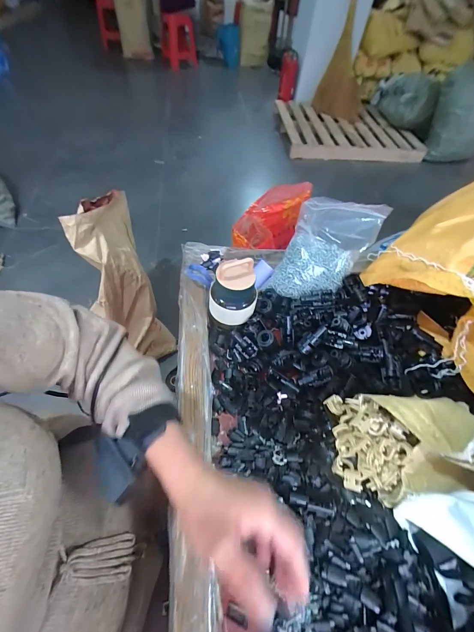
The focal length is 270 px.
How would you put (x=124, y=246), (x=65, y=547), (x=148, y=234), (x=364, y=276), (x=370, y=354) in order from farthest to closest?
(x=148, y=234)
(x=124, y=246)
(x=364, y=276)
(x=370, y=354)
(x=65, y=547)

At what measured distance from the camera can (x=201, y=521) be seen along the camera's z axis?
209 mm

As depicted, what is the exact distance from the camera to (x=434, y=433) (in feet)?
1.04

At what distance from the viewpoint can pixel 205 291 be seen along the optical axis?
0.51 meters

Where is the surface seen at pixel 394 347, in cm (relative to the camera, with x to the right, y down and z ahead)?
(25.5, 5.2, 44.4)

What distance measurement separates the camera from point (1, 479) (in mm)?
180

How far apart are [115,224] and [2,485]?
31.15 inches

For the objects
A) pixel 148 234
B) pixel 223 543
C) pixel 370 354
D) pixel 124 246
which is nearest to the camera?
pixel 223 543

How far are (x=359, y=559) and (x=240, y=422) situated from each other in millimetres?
193

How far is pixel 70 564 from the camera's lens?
0.26 m

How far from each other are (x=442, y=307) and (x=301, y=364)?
267 millimetres

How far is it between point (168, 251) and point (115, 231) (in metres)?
0.72

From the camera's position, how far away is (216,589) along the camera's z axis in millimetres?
286

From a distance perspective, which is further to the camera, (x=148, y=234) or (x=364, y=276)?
(x=148, y=234)

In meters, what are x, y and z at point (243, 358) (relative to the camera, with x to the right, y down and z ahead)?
(0.011, 0.069, 0.444)

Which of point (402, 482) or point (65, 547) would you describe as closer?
point (65, 547)

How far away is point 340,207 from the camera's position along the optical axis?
441 millimetres

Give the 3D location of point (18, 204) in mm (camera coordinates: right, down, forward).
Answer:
(-1356, -689, 1696)

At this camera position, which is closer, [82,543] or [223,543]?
[223,543]

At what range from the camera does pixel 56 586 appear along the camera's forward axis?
249 millimetres

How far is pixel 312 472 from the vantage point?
34.6 cm

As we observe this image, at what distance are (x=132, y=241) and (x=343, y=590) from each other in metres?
0.94

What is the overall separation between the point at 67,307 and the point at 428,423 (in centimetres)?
42.7
